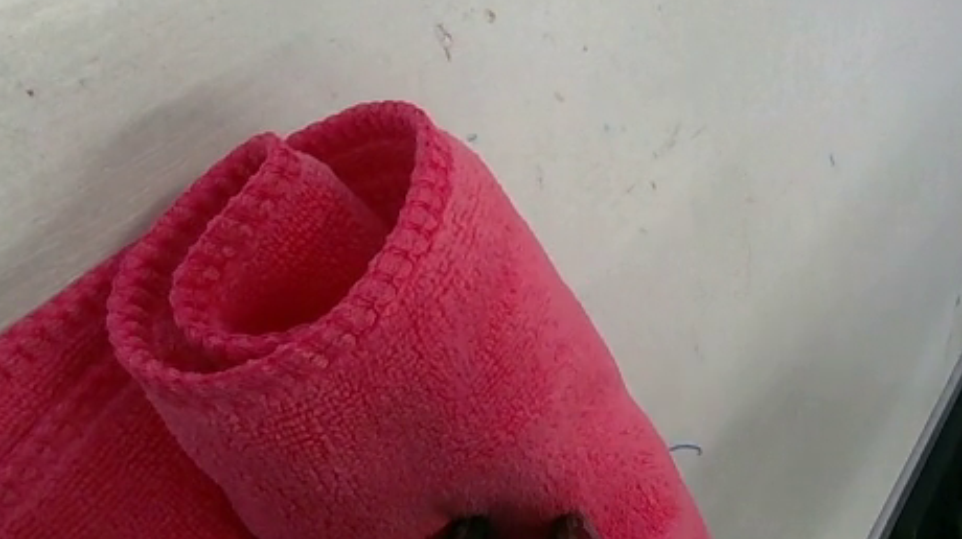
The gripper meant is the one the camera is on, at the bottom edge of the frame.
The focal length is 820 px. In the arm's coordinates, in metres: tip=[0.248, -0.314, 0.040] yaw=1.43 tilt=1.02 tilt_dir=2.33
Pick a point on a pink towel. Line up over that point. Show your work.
Pink towel: at (339, 358)
Going straight down, the gripper lands at: (406, 492)
Gap right in the image ≈ -0.044 m
Gap up in the image ≈ 0.033 m
Image right, in the arm's axes = (cos(yaw), sin(yaw)) = (cos(1.43), sin(1.43)) = (0.140, 0.990)
Image up, in the arm's axes = (-sin(yaw), cos(yaw)) = (-0.990, 0.140)
Move = gap right * image right + gap up * image up = -0.044 * (0.140, 0.990) + 0.033 * (-0.990, 0.140) = (-0.039, -0.039) m
Goal = tip + move = (0.248, -0.314) + (-0.039, -0.039) = (0.209, -0.353) m
Length of the move = sqrt((-0.039)^2 + (-0.039)^2) = 0.055 m
Already lined up (within 0.02 m)? 0.055 >= 0.02, so no
